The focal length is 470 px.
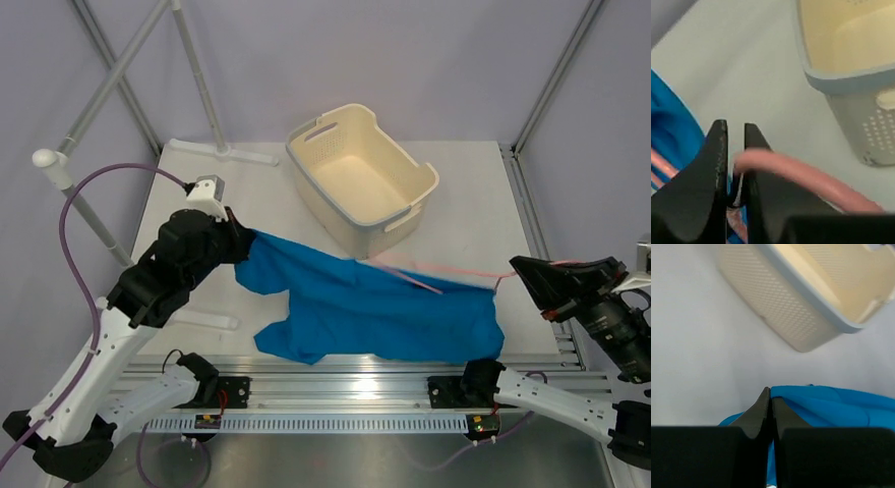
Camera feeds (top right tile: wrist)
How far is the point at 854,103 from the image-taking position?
53.9 centimetres

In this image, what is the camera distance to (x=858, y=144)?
619 mm

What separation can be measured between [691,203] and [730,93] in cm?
79.1

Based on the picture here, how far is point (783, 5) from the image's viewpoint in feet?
3.28

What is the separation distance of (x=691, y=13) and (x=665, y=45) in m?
0.12

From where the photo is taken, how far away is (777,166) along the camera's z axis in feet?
0.35

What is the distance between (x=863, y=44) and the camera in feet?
2.66

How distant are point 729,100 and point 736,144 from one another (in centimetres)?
73.9

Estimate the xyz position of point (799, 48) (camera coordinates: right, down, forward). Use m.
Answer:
(0.032, -0.091, 0.566)

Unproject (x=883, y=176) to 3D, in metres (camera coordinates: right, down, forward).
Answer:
(0.146, 0.070, 0.639)

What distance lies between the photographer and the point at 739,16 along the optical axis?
103.8 cm

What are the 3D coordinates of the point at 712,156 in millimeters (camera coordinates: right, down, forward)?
(-15, 8, 113)

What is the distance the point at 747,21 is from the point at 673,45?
0.19 metres

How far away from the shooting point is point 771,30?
3.133 ft

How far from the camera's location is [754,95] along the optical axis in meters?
0.84

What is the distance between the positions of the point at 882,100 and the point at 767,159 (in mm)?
436

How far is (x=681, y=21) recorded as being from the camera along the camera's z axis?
44.13 inches

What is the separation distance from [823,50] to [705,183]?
646mm
